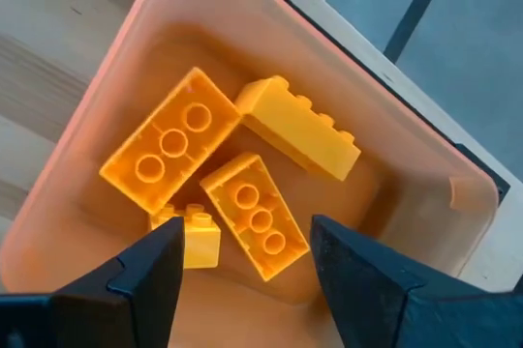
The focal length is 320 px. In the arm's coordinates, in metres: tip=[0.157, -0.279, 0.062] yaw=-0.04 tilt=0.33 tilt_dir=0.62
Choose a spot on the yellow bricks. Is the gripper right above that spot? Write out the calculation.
Yellow bricks: pixel (171, 154)
Spot straight below the gripper: (218, 197)
Error right in the image ≈ -0.022 m
Error up in the image ≈ 0.022 m
Image right, in the arm's axes = (cos(yaw), sin(yaw)) = (cos(-0.04), sin(-0.04)) = (0.999, -0.040)
Image up, in the arm's axes = (-sin(yaw), cos(yaw)) = (0.040, 0.999)
Move = error right × image right + error up × image up = -0.022 × (0.999, -0.040) + 0.022 × (0.040, 0.999) = (-0.021, 0.023) m
Target = tip + move = (0.157, -0.279) + (-0.021, 0.023) = (0.136, -0.256) m
Distance to move = √((-0.021)² + 0.023²) = 0.031 m
Lined up (within 0.02 m)? 0.031 ≥ 0.02, so no
